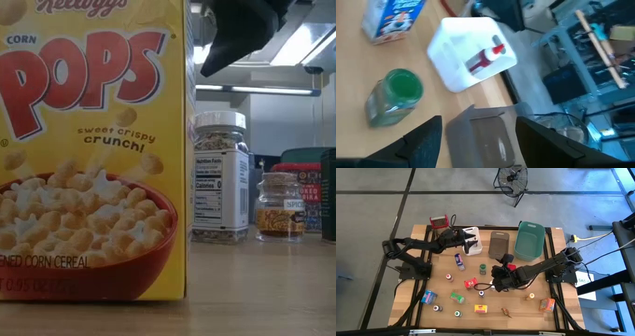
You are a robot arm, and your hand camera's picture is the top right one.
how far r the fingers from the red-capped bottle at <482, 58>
roughly 262 mm
